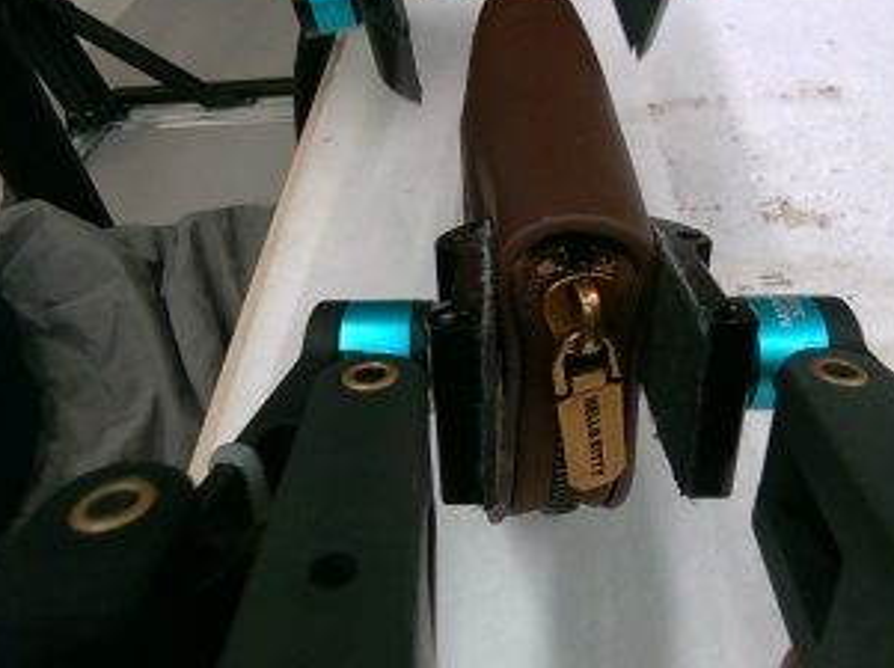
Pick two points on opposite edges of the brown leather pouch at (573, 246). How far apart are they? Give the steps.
Physical size ≈ 2.4 cm
Edges: (495, 255), (652, 238)
Size in pixels = √((652 - 495)² + (255 - 238)²) = 158 px
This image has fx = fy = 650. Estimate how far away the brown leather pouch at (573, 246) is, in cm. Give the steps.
Distance from the camera = focal length · physical size / size in pixels = 650 · 2.4 / 158 = 9.9 cm
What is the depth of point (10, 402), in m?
0.274
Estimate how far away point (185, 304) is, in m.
0.320
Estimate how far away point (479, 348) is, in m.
0.081
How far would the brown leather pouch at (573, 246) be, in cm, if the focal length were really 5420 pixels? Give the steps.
Distance from the camera = focal length · physical size / size in pixels = 5420 · 2.4 / 158 = 82.3 cm
